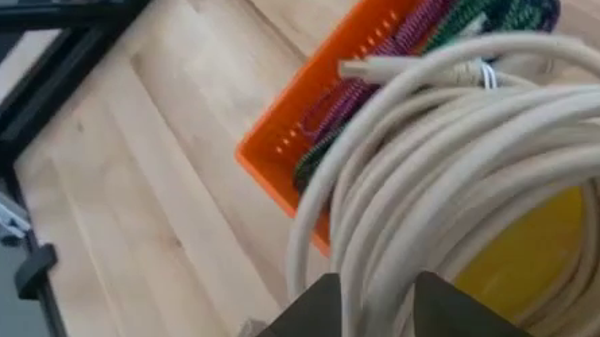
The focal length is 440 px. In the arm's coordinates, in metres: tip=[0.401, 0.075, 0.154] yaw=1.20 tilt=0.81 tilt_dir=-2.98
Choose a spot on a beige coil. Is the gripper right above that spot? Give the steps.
Beige coil: at (380, 262)
Going straight down, the gripper lands at: (379, 289)
Error right in the image ≈ 0.001 m
Error up in the image ≈ 0.007 m
Image right, in the arm's axes = (cos(yaw), sin(yaw)) = (cos(1.20), sin(1.20)) = (0.362, 0.932)
Image up, in the arm's axes = (-sin(yaw), cos(yaw)) = (-0.932, 0.362)
Move = error right * image right + error up * image up = 0.001 * (0.362, 0.932) + 0.007 * (-0.932, 0.362) = (-0.006, 0.003) m
Goal = tip + move = (0.401, 0.075) + (-0.006, 0.003) = (0.395, 0.078) m
Distance to move = sqrt((-0.006)^2 + 0.003^2) = 0.007 m
Lined up (within 0.02 m)? 0.007 < 0.02, so yes
